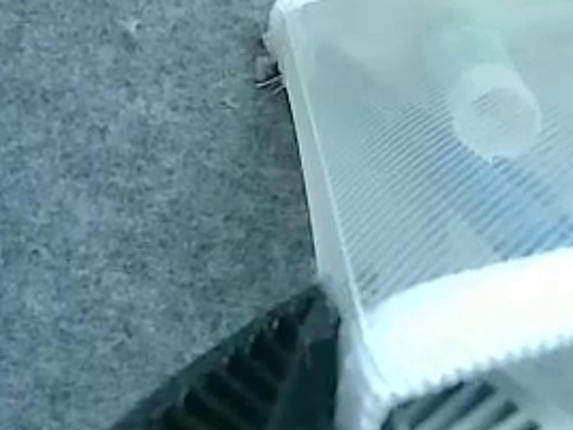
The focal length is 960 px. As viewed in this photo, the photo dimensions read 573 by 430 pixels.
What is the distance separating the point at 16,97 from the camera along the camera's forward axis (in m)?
0.28

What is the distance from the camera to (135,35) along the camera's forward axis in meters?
0.28

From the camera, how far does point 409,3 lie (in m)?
0.26

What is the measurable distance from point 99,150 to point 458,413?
0.20 m

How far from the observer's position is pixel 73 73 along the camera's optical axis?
0.28 metres

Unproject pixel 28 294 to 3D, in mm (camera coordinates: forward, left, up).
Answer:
(280, 71, -22)

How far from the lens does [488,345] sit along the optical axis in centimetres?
10.8

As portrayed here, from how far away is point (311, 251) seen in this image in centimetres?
27.4

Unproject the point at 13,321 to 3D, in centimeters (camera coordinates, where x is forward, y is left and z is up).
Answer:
(27.9, 7.5, -2.9)

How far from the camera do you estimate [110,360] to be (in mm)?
276

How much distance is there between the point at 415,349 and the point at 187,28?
190mm

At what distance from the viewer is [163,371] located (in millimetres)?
274

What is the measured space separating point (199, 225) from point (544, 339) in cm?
17.6

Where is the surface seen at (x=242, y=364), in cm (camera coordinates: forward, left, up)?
(11.9, 0.5, -1.8)

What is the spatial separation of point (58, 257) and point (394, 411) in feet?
0.62

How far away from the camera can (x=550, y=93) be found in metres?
0.24
